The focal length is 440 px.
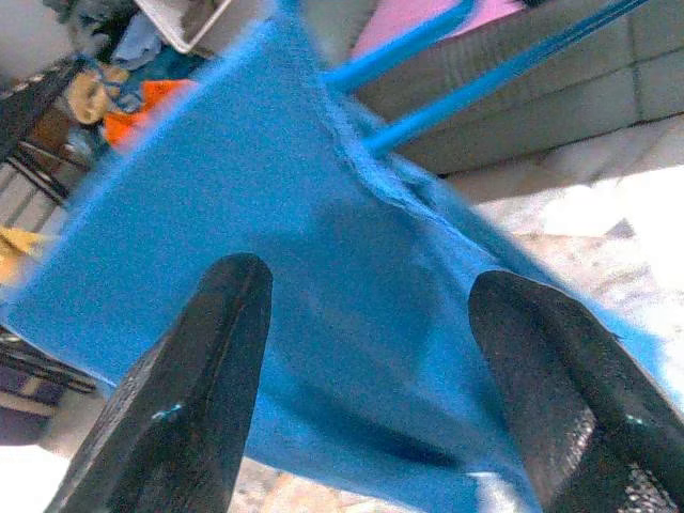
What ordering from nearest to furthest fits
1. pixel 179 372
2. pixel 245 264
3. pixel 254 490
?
pixel 179 372
pixel 245 264
pixel 254 490

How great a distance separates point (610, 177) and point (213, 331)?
107.9 cm

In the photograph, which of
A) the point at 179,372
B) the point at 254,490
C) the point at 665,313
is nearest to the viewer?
the point at 179,372

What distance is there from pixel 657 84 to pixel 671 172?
17.8cm

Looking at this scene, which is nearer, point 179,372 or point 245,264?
point 179,372

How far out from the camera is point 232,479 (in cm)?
7.0

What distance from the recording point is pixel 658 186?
0.877m

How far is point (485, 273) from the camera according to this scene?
0.098 m

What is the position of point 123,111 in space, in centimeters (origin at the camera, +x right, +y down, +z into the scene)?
(-64.8, -42.2, 125.4)

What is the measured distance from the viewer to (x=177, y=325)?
0.068 m

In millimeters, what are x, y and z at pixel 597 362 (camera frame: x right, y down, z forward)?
(37, 16, 62)

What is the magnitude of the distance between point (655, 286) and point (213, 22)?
1195mm

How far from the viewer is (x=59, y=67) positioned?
924 mm

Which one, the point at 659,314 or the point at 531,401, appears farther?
the point at 659,314

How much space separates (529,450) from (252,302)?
5.5 centimetres

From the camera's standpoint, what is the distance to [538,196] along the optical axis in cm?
101.9

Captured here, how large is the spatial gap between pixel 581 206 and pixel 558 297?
3.277 ft

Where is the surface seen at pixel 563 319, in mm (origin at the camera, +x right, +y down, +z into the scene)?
(36, 11, 71)

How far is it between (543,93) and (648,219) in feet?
1.079

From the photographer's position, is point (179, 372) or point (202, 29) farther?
point (202, 29)

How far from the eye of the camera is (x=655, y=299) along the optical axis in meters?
0.775

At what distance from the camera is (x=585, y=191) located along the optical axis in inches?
37.67

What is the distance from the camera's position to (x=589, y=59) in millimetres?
796
